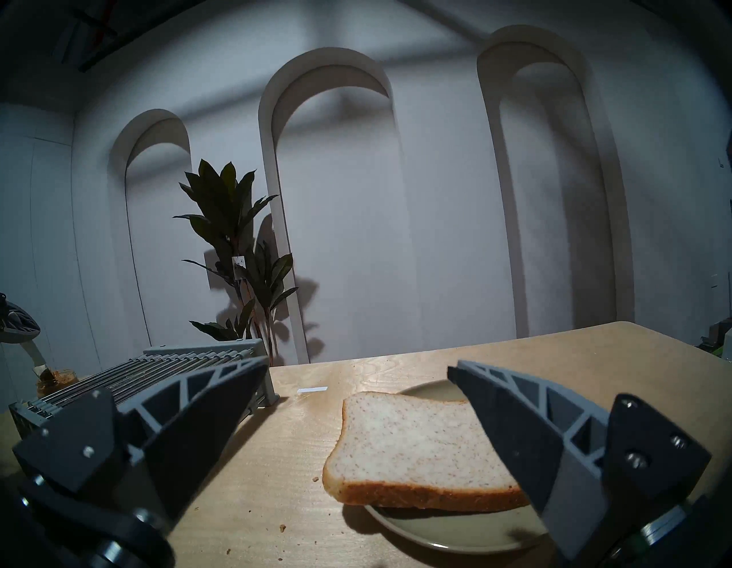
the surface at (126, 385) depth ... 27.4 cm
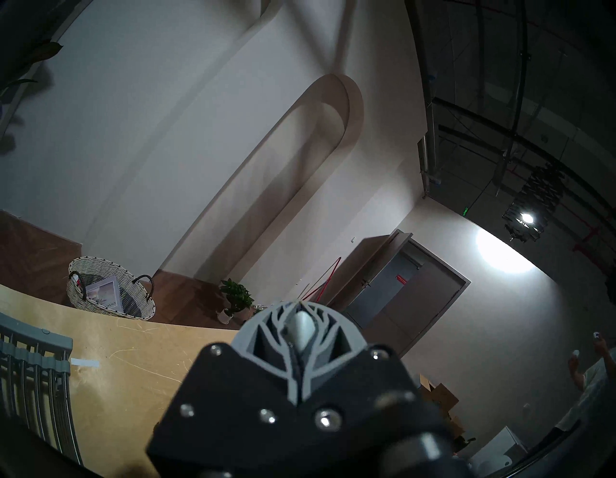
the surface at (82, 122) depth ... 101.4 cm
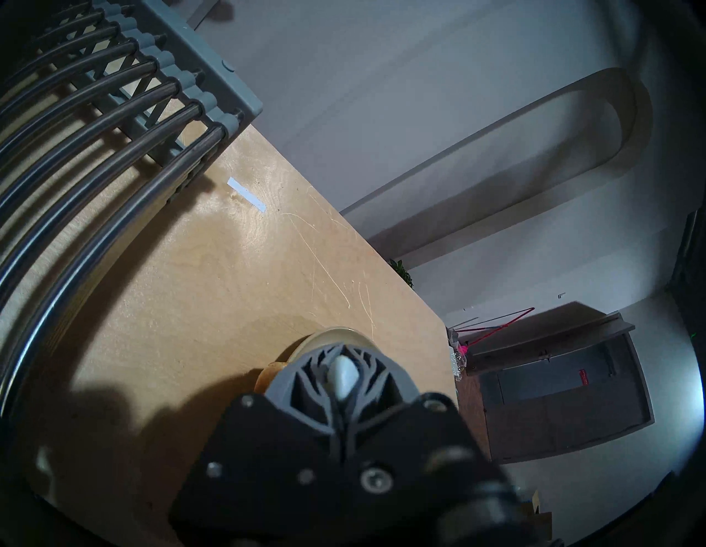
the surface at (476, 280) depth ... 225.0 cm
